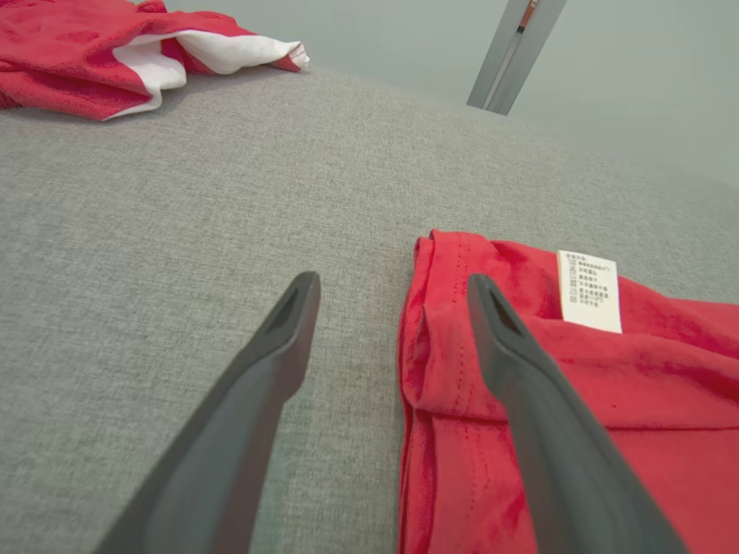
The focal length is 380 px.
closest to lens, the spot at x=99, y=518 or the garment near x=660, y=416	the spot at x=99, y=518
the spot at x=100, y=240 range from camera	16 cm
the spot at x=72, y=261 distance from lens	15 cm
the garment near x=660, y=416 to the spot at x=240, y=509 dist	16 cm
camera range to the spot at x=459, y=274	17 cm
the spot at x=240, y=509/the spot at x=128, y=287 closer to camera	the spot at x=240, y=509
